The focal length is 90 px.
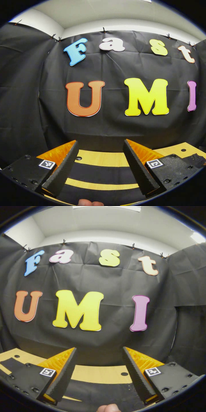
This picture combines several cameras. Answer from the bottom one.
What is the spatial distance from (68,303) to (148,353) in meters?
0.834

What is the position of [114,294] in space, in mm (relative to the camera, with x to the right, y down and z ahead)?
(85, -121, 677)

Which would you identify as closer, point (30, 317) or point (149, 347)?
point (30, 317)

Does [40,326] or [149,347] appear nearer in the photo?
[40,326]

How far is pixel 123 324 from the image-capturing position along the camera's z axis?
0.644m

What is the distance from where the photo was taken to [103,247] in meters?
0.765

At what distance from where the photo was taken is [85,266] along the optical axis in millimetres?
693

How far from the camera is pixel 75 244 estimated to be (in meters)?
0.711

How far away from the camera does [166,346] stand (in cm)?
66.9

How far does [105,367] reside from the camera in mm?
624

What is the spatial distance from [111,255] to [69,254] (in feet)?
1.349

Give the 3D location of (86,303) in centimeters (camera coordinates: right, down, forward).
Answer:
(-11.3, -4.0, 63.5)

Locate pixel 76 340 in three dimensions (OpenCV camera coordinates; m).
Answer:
(-0.183, 0.246, 0.582)

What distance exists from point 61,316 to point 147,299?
27.31 inches

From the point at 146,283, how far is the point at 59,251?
0.906m

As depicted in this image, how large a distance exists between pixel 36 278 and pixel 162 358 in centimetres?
143.1

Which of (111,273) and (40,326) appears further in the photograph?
(111,273)

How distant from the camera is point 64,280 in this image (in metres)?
0.642

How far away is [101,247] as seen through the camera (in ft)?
2.498

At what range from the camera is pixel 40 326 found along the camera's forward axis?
0.555 metres

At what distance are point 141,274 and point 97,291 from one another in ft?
1.514
